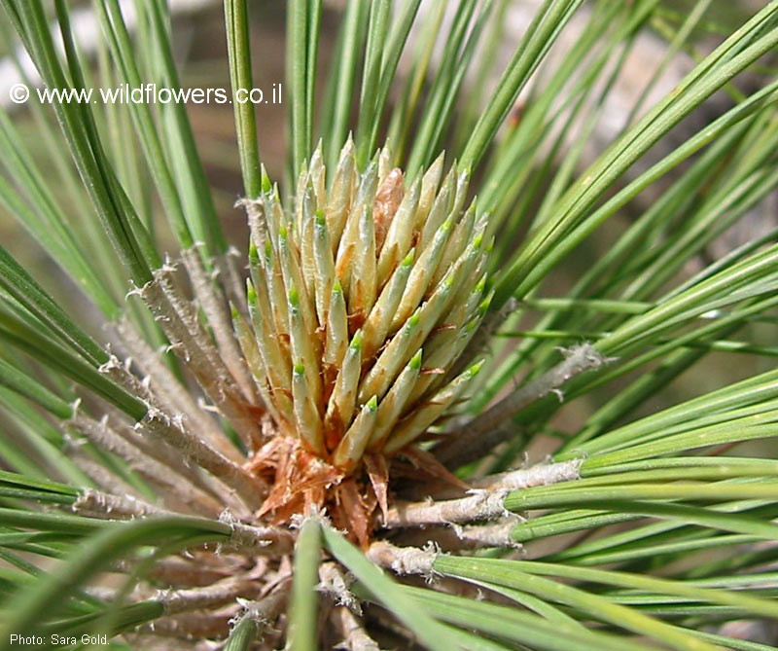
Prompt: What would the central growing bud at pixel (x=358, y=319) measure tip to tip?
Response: about 3.5 cm

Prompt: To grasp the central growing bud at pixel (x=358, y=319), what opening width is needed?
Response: about 2.3 cm

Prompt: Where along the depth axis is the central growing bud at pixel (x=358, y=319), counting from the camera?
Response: about 12.0 cm

